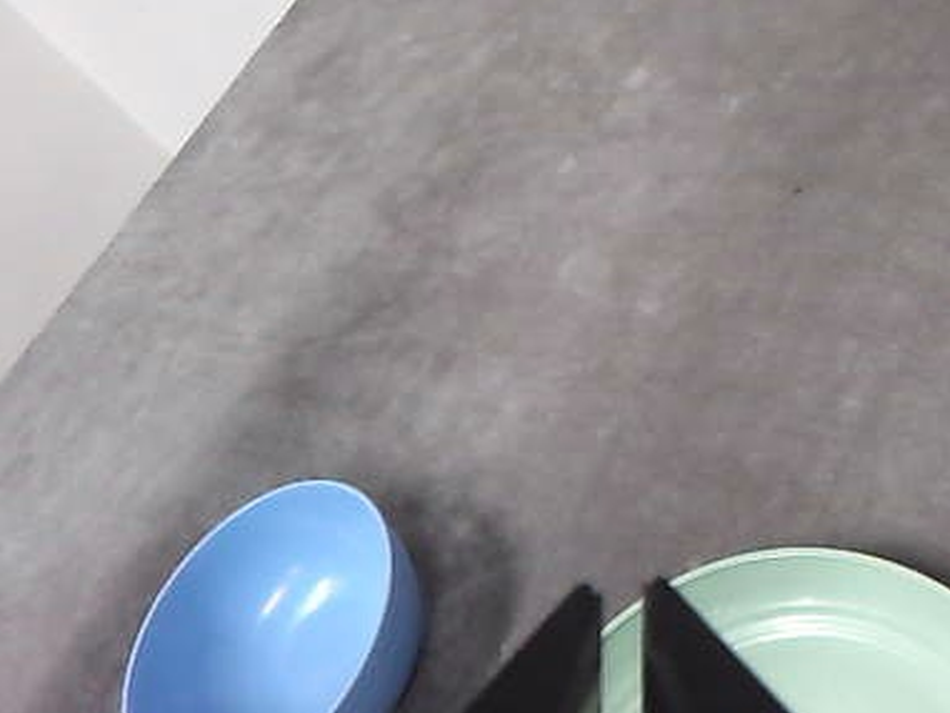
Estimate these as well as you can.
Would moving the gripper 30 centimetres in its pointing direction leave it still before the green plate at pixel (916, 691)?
no
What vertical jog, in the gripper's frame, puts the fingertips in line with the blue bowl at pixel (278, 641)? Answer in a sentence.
The gripper's vertical error to the blue bowl at pixel (278, 641), expressed in its own frame, is 23.8 centimetres down.
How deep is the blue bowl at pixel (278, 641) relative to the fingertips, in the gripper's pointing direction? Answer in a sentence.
The forward offset of the blue bowl at pixel (278, 641) from the gripper's fingertips along the gripper's axis is 32.7 centimetres.
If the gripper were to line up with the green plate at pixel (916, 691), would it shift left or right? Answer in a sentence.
Compared with the jaws, the green plate at pixel (916, 691) is off to the right.
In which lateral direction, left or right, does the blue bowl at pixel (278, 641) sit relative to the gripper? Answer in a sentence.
Aligning the TCP with the blue bowl at pixel (278, 641) requires a shift to the left.
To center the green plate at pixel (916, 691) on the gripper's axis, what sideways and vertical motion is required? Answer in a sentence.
The sideways and vertical offset from the gripper's axis to the green plate at pixel (916, 691) is 9.7 centimetres right and 16.6 centimetres down.
